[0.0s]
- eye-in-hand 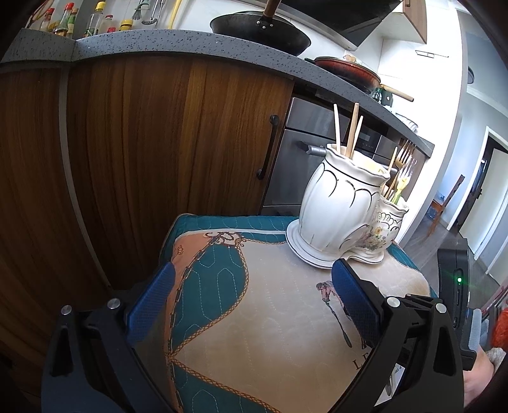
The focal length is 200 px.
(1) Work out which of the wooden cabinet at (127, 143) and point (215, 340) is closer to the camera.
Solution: point (215, 340)
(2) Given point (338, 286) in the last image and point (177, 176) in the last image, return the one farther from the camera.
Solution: point (177, 176) in the last image
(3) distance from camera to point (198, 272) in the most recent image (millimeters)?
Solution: 203
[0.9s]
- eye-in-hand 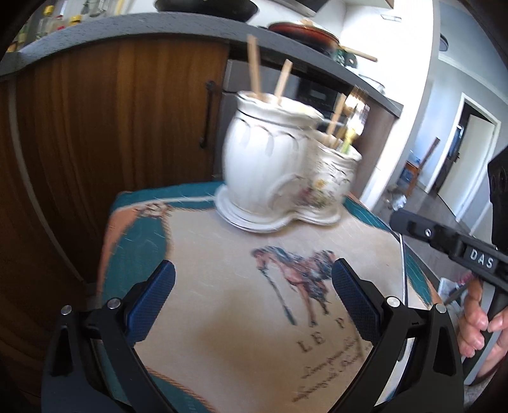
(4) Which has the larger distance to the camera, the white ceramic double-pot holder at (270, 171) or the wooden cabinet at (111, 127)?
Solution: wooden cabinet
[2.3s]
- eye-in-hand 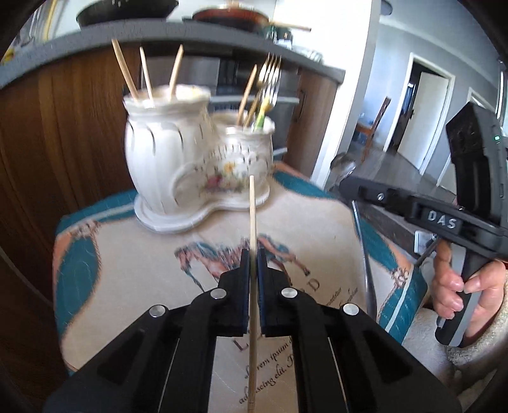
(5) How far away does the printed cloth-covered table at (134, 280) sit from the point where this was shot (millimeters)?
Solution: 163
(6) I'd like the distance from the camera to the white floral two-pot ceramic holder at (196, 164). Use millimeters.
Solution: 170
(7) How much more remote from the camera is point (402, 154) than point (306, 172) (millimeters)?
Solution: 1924
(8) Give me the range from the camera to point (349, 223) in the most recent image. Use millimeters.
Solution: 280
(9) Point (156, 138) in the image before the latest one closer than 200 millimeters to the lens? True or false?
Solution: False
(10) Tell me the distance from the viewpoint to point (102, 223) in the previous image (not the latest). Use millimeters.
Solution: 382
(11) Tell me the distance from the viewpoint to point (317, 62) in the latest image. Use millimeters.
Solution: 596
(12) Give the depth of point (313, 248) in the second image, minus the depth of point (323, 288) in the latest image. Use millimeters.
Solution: 51
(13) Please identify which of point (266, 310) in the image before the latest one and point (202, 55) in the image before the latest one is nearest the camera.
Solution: point (266, 310) in the image before the latest one
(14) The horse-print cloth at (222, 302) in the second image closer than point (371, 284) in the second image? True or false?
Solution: False
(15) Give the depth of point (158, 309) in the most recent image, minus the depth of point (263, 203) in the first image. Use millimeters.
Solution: -452
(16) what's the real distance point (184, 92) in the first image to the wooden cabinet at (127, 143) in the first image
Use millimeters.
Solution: 143
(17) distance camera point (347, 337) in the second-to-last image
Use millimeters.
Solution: 147
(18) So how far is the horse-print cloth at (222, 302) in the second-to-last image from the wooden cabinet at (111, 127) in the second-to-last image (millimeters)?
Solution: 359
